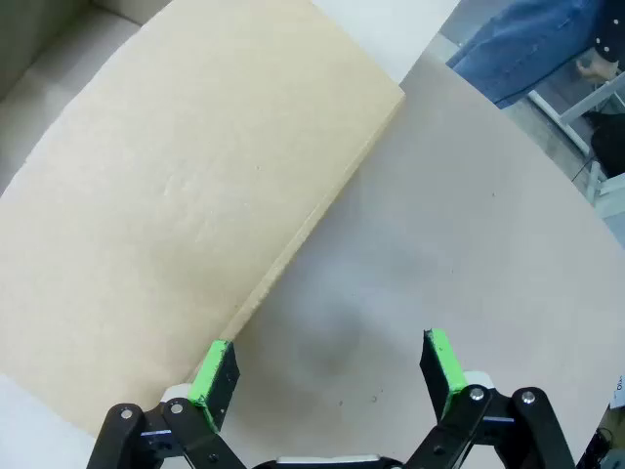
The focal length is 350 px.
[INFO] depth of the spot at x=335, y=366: 10 in
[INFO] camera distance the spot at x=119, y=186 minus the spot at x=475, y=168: -7 in
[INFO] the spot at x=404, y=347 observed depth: 10 in
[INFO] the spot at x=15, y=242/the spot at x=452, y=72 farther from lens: The spot at x=452, y=72
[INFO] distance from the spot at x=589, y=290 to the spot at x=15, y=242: 18 in
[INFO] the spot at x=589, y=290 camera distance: 12 in
